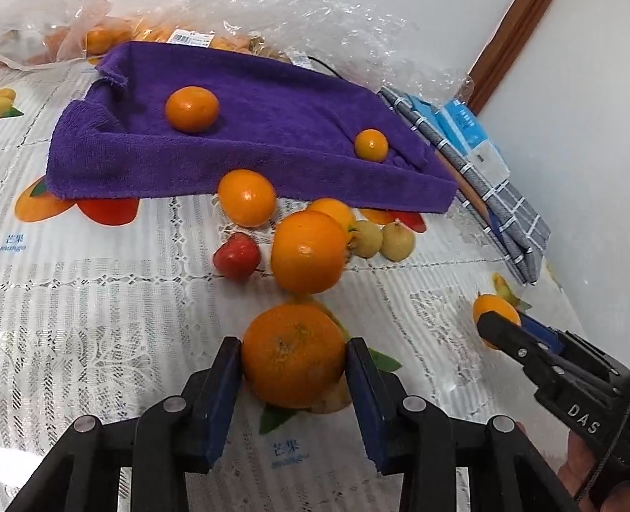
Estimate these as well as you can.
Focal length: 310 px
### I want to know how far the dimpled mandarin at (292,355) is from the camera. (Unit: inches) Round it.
Somewhere near 4 in.

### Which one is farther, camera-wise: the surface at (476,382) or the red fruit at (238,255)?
The more distant is the surface at (476,382).

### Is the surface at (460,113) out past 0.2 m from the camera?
Yep

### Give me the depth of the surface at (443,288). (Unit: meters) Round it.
I'd say 0.23 m.

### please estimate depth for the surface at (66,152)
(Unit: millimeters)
That's 117 mm.

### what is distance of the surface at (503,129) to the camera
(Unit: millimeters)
608 mm or so.

